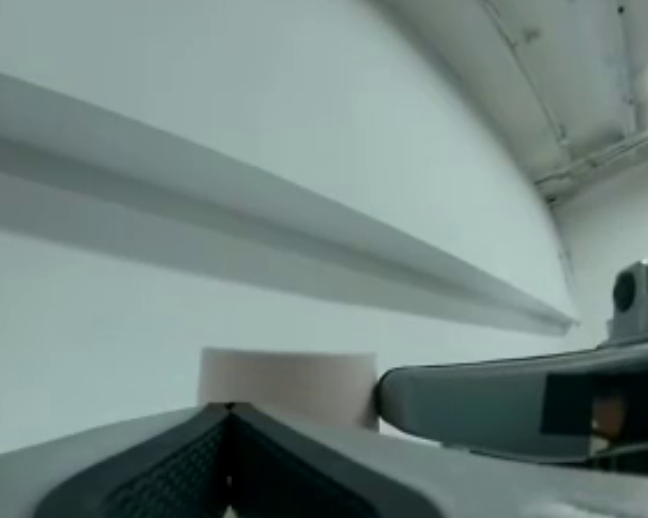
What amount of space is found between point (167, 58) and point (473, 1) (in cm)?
224.8

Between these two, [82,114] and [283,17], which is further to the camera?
[283,17]

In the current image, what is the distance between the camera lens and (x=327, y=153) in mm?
742

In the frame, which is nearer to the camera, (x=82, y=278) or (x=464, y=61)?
(x=82, y=278)

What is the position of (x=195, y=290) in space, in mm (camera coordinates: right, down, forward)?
(-227, 59, 593)

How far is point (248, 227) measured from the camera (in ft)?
2.397

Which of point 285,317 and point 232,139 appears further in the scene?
point 285,317

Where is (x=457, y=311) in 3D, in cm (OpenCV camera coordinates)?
(54.9, 21.4, 145.0)

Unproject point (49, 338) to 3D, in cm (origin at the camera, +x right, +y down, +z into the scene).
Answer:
(-37.6, 12.1, 38.7)

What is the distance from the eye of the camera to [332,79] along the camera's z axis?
0.891 meters

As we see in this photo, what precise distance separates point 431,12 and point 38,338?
253.4cm

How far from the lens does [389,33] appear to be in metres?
1.556

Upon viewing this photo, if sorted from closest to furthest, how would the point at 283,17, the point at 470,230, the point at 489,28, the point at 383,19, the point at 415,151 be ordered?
the point at 283,17 < the point at 415,151 < the point at 470,230 < the point at 383,19 < the point at 489,28

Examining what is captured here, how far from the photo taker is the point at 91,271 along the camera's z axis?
0.458m

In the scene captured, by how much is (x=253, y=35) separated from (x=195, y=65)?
0.797ft

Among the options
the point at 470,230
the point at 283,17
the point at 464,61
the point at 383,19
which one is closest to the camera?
the point at 283,17

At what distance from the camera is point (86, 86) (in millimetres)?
365

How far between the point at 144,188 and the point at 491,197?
1.752m

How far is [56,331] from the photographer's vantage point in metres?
0.396

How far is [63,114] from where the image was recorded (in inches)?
14.57

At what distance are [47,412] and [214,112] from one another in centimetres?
53.1

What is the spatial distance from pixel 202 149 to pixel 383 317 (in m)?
0.715

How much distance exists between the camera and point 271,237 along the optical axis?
775 millimetres
